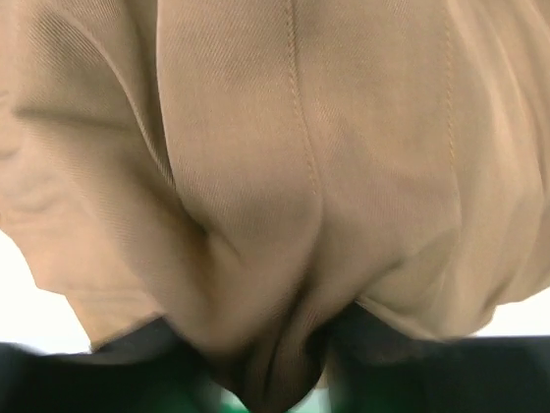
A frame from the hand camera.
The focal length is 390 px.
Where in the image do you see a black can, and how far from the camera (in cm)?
not in view
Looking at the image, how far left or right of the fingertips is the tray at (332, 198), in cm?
tray not found
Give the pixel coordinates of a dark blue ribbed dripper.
not in view
